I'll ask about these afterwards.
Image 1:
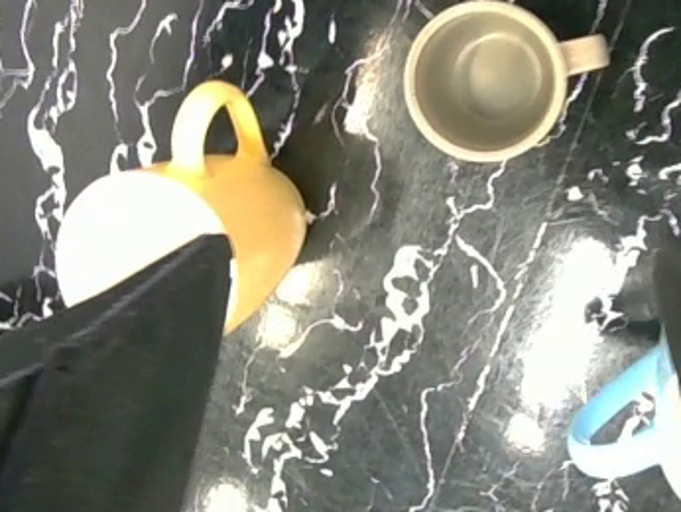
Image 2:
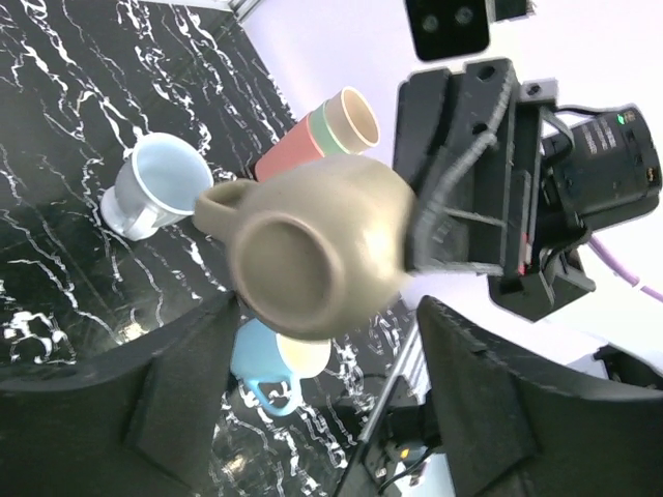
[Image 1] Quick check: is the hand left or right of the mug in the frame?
left
